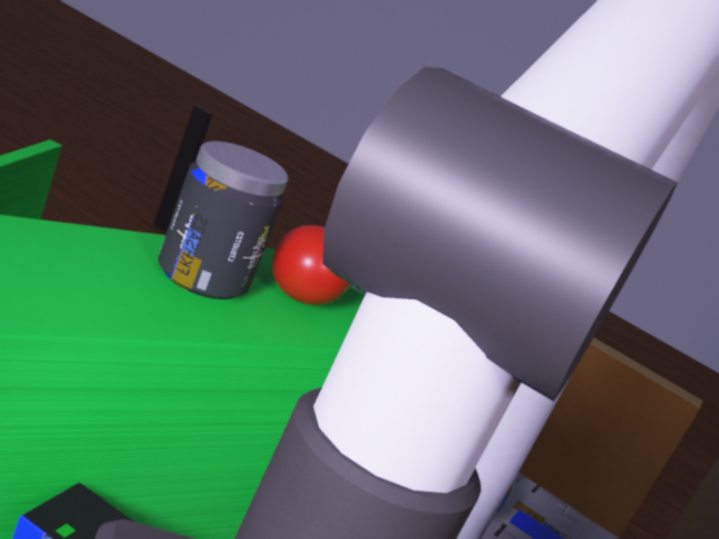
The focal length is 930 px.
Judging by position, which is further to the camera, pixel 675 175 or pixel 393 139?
pixel 675 175

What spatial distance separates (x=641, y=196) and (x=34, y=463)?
1.817 ft

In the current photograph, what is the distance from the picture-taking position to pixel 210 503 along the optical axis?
78.0cm

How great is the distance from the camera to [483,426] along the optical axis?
0.253 metres

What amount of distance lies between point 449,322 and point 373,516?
0.189 feet

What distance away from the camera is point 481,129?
23.1 centimetres

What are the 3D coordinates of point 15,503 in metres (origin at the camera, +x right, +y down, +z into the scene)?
(-0.249, 0.170, 0.672)

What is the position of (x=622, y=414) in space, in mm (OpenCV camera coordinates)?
(648, 358, 2281)

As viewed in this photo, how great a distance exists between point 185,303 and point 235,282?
45 mm

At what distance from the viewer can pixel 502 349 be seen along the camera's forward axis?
233 mm

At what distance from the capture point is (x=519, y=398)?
0.630m

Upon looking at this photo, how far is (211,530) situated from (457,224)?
638 millimetres

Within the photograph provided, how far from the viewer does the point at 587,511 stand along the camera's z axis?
7.747ft

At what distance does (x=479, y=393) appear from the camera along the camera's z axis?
0.246 m

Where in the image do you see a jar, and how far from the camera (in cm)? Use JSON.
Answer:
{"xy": [223, 221], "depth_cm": 71.7}

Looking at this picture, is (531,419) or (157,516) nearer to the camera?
(531,419)

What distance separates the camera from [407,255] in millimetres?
233

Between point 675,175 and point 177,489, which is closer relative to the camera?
point 675,175
